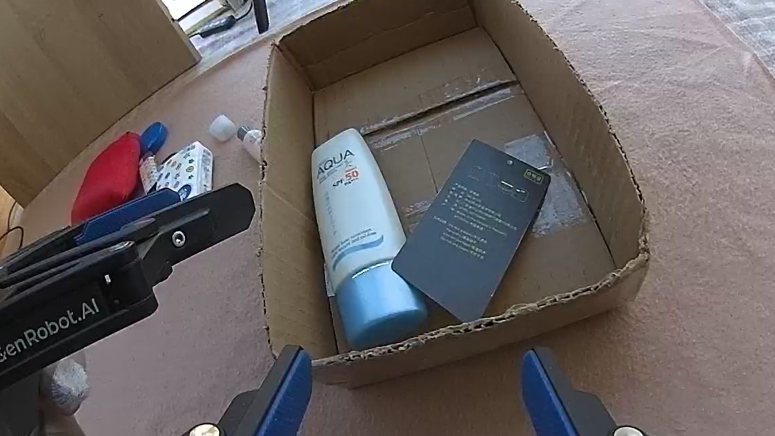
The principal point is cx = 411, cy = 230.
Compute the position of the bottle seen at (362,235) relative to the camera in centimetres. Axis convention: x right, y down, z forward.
[-2.6, -0.5, 21.0]
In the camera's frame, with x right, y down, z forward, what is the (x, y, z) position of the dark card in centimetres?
[2.0, 0.5, 20.2]
